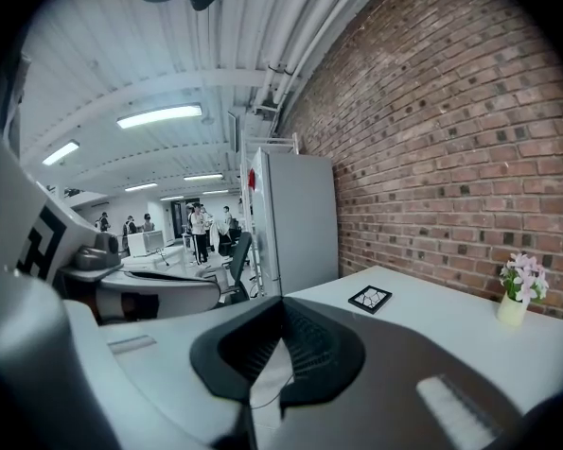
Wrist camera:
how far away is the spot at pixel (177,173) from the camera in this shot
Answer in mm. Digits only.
3726
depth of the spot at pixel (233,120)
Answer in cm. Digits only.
178.5
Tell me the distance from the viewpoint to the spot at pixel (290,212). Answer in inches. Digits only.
34.8
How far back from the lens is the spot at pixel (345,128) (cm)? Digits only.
84.6
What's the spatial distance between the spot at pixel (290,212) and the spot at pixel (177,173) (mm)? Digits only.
4591
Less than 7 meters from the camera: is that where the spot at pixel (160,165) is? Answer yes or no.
yes
